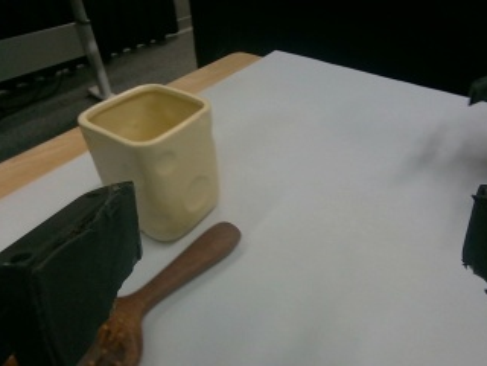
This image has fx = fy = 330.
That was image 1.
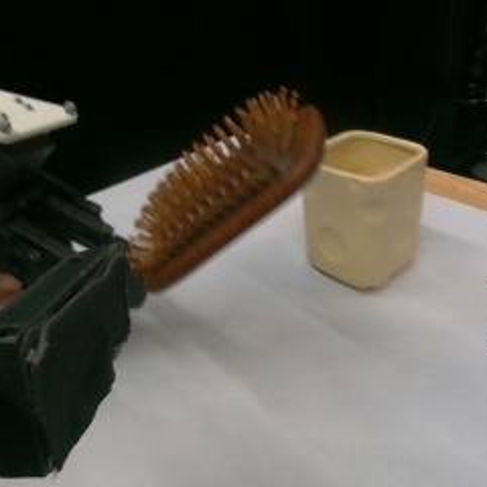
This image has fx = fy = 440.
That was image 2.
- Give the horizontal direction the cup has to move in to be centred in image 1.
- right
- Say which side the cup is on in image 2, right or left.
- right
